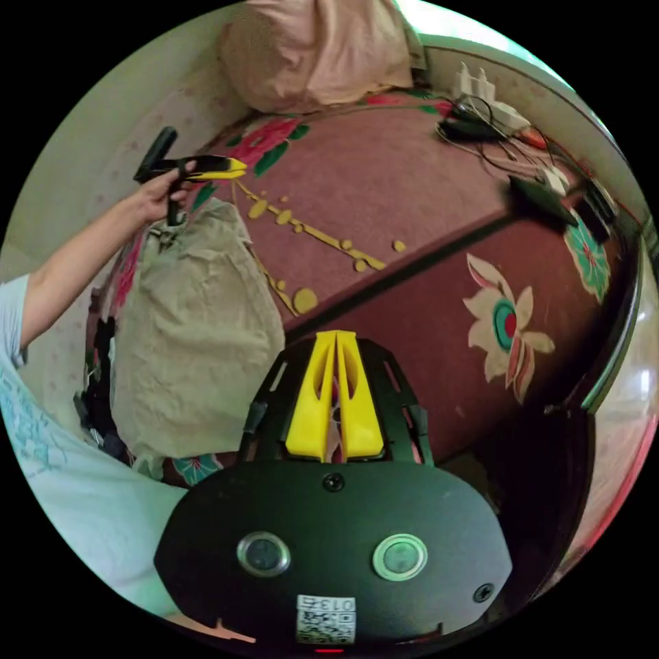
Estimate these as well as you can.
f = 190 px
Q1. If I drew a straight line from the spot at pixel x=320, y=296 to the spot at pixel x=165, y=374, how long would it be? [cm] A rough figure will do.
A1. 37 centimetres

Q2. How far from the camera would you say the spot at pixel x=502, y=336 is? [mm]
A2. About 169 millimetres from the camera.

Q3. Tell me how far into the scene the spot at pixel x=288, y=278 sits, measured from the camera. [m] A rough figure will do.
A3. Depth: 0.26 metres.

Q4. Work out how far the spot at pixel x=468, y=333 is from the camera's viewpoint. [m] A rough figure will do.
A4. 0.18 metres, roughly.

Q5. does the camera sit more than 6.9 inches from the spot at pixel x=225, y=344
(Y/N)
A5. Y.

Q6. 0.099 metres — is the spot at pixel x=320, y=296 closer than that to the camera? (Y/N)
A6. N.

